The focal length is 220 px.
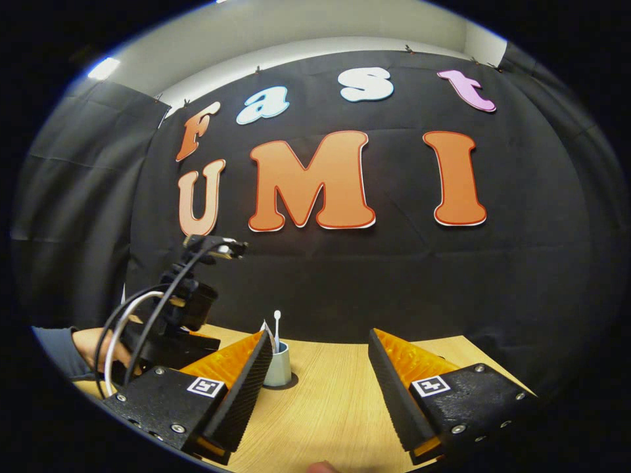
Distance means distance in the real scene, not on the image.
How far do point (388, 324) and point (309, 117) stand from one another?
2.369ft

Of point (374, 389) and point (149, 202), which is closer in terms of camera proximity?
point (374, 389)

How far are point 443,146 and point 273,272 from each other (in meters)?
0.617

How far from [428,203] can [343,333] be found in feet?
1.477

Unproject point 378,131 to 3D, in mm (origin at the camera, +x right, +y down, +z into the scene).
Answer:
(170, -324, 488)

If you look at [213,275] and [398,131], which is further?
[213,275]

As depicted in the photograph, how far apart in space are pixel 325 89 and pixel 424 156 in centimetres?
42.0

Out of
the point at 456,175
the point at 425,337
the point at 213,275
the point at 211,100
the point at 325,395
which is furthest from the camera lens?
the point at 211,100

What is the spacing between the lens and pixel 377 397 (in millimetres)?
264

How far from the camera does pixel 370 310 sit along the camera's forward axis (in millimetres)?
507

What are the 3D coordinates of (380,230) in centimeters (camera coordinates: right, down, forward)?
(15.6, -1.6, 49.1)

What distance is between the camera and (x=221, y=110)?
0.678 metres

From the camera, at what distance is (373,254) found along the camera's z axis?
0.499 meters

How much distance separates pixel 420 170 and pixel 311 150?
0.296 metres

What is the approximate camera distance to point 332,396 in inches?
11.10

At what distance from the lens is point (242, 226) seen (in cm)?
60.8

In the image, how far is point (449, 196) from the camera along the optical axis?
0.433 m

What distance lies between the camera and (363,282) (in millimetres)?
509

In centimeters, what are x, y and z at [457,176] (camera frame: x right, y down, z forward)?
(35.7, -17.6, 42.5)

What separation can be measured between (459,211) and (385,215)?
193 millimetres

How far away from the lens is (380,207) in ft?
1.601

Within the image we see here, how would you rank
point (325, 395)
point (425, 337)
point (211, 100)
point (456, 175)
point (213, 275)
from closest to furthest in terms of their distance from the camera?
1. point (325, 395)
2. point (456, 175)
3. point (425, 337)
4. point (213, 275)
5. point (211, 100)
